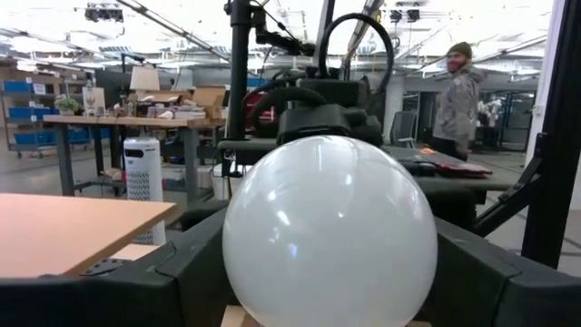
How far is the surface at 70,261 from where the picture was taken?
Around 23.1 inches.
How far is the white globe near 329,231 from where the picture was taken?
Around 2.8 inches.
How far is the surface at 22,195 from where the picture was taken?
Around 39.0 inches.
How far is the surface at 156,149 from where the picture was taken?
Around 59.4 inches.
